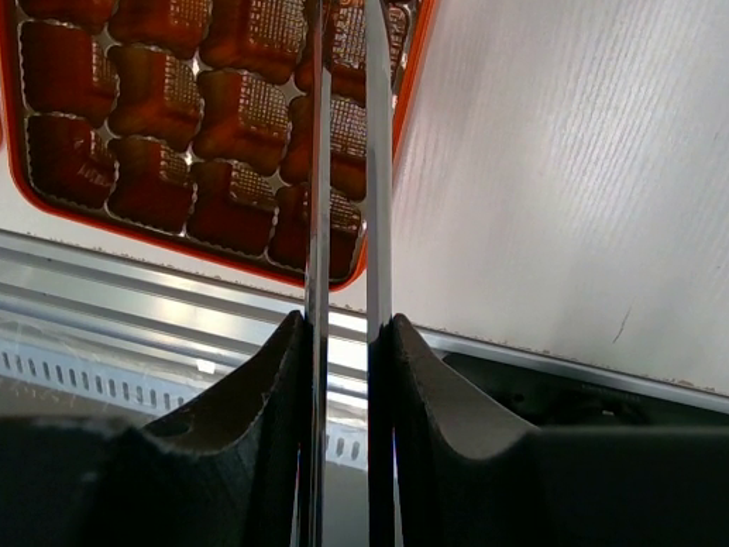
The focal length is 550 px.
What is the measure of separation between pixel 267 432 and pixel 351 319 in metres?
0.272

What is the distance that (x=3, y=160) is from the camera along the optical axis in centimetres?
33.3

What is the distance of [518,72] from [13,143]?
24.5 centimetres

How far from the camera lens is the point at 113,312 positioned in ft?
1.235

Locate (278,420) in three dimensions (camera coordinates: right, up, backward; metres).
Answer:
(-0.012, -0.021, -0.078)

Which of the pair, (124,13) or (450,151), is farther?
(450,151)

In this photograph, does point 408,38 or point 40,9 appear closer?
point 408,38

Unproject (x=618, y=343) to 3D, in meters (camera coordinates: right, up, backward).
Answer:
(0.145, -0.040, -0.316)

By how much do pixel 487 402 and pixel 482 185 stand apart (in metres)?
0.214

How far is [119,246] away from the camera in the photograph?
0.349 metres

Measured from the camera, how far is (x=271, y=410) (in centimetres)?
8.3

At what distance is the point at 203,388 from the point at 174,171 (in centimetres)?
16.9

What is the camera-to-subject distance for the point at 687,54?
24.0 centimetres

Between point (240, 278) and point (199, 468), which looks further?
point (240, 278)

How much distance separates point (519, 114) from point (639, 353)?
0.156 m

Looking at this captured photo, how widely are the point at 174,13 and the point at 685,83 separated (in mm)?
237

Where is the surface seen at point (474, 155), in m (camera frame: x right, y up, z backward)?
(0.056, 0.060, -0.280)

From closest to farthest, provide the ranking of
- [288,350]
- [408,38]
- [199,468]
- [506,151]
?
[199,468] → [288,350] → [408,38] → [506,151]

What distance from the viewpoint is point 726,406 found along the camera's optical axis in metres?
0.324

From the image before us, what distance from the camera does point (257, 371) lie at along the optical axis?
0.099 meters

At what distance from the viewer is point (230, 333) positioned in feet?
1.201

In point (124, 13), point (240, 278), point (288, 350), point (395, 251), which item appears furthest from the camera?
point (240, 278)

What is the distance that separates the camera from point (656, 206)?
0.275 metres
